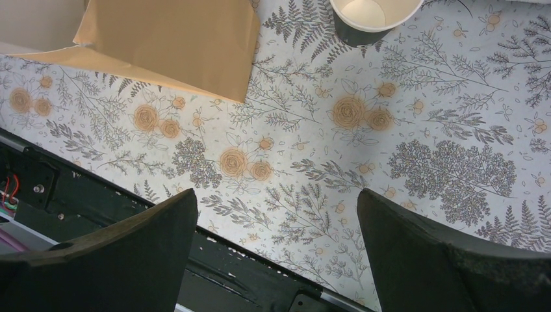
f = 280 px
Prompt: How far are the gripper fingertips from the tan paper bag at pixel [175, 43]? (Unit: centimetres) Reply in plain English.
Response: 13 cm, roughly.

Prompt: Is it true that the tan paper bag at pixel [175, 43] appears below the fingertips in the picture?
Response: No.

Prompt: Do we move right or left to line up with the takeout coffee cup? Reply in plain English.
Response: The answer is right.

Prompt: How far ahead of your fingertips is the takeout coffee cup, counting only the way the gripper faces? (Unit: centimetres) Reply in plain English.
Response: 29 cm or so.

